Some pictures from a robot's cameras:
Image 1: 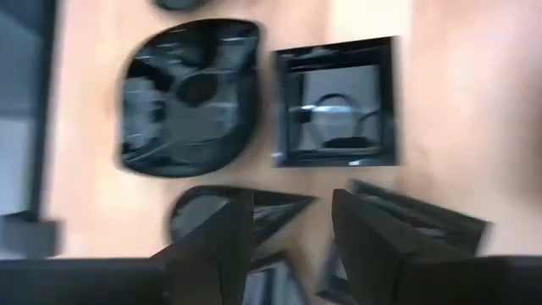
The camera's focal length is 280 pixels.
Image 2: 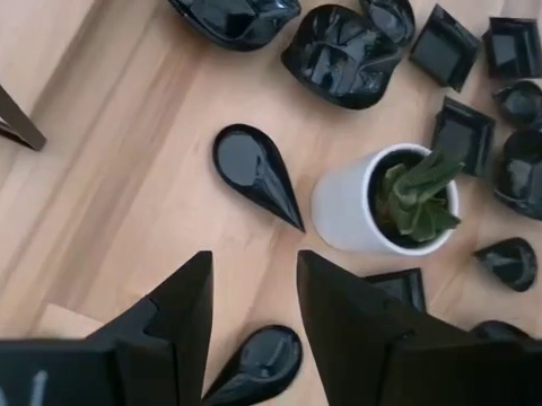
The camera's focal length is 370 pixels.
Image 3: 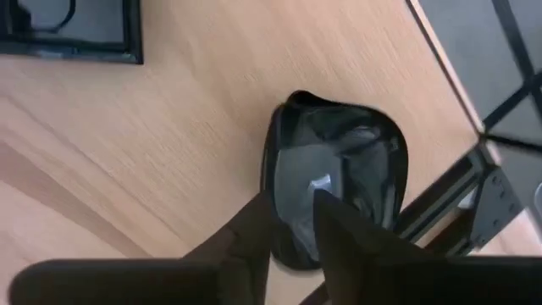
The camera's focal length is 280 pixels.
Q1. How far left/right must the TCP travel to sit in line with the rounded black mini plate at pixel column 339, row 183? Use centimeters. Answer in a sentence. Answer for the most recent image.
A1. The left/right displacement of the rounded black mini plate at pixel column 339, row 183 relative to the tool tip is 2.6cm right.

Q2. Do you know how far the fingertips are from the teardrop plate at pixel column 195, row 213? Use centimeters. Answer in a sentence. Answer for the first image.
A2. The teardrop plate at pixel column 195, row 213 is located 7.6cm from the end effector's fingertips.

